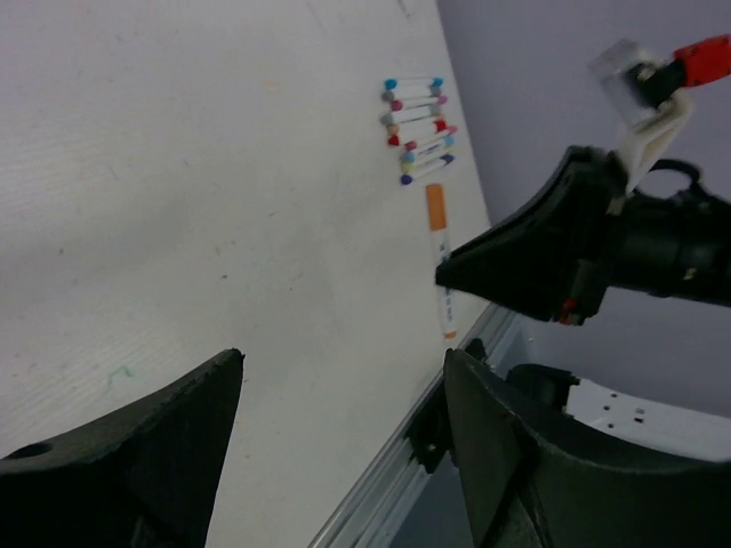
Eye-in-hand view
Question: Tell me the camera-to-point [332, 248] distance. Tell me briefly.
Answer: Looks like 42.9 centimeters.

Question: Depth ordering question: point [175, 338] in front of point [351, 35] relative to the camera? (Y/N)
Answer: Y.

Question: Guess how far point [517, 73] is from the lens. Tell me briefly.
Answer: Maybe 63.2 centimeters.

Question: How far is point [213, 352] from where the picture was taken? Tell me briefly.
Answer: Around 32.7 centimeters.

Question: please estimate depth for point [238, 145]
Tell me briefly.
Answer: Around 34.9 centimeters.

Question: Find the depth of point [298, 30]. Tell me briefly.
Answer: Somewhere near 40.3 centimeters.

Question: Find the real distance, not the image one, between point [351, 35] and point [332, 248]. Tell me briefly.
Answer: Approximately 22.6 centimeters.

